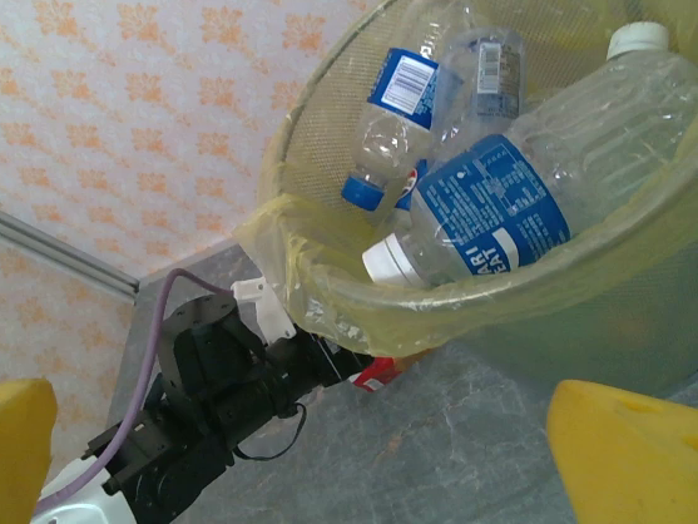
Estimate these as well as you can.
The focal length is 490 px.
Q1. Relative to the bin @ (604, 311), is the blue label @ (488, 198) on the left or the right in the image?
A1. left

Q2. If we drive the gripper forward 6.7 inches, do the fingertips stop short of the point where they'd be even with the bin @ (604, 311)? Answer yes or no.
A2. no

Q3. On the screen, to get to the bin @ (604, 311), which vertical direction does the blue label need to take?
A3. down

